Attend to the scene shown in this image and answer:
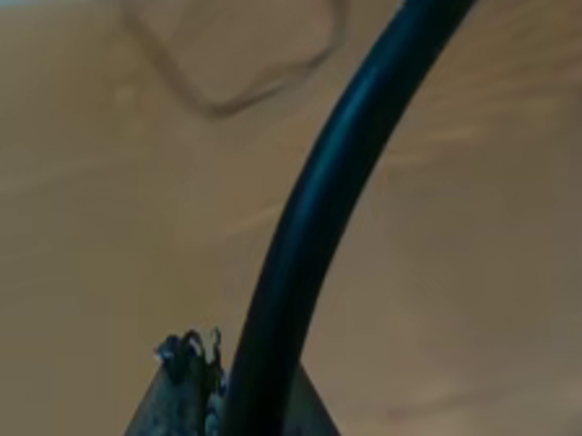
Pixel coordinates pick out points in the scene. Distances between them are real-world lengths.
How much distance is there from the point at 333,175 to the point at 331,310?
730 millimetres

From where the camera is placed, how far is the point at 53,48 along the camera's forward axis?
3.279ft

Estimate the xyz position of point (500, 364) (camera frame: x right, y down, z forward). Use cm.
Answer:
(15.3, 10.6, 65.8)

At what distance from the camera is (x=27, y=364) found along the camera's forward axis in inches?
36.18

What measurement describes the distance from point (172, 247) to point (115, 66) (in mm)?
238

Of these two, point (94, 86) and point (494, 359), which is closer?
point (494, 359)

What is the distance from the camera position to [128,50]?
0.996 metres

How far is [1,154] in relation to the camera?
945 mm

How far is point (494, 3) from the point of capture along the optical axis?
566mm

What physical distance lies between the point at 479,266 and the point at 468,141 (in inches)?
3.71

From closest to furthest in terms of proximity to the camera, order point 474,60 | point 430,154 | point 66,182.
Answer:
point 474,60 < point 430,154 < point 66,182

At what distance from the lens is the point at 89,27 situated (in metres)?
1.026

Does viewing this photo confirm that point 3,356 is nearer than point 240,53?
No

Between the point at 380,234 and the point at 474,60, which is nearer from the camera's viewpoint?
the point at 474,60

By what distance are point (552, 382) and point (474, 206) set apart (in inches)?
5.21

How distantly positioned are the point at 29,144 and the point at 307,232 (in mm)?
936

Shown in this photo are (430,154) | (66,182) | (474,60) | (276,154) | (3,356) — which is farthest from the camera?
(66,182)

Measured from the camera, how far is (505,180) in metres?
0.602

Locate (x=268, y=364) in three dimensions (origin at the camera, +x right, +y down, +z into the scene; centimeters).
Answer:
(-0.2, 1.4, 8.2)

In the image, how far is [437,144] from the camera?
643 millimetres

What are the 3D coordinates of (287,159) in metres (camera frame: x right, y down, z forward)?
(-0.005, -0.056, 0.800)

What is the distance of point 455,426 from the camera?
718mm

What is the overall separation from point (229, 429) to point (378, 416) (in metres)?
0.745
